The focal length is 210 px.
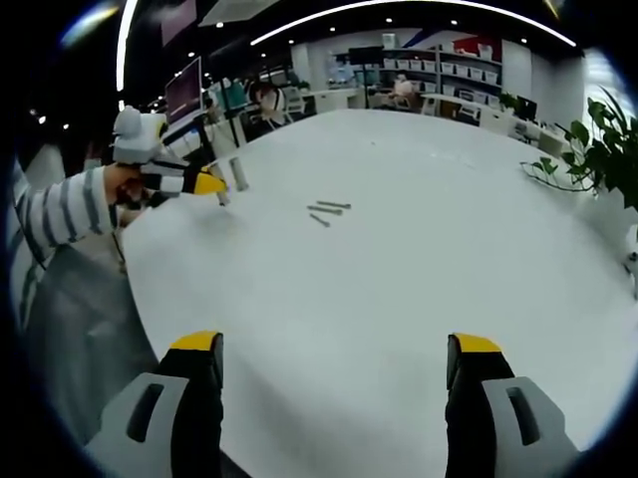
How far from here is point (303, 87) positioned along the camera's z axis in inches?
130.04

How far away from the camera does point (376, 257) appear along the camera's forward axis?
8.61 inches

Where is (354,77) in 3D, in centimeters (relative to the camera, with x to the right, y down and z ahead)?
(50.1, -333.2, 324.7)

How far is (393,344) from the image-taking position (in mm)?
149

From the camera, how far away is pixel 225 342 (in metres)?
0.164

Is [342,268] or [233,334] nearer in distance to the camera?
[233,334]

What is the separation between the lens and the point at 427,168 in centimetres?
36.0

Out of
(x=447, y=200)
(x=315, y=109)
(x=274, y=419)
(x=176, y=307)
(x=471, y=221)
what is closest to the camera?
(x=274, y=419)

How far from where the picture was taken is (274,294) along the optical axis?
200 millimetres

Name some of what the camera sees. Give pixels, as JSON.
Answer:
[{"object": "striped sleeve", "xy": [56, 214]}]

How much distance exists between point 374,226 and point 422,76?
5.183 meters

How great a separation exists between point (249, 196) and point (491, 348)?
387 millimetres

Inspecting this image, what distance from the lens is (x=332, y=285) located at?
20.0cm

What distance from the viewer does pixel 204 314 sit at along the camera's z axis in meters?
0.188

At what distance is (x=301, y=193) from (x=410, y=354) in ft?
0.916

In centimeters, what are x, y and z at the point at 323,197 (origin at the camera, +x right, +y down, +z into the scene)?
(-0.9, -7.0, 31.7)

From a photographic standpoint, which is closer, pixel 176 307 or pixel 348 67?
pixel 176 307

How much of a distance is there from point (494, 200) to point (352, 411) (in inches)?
14.02
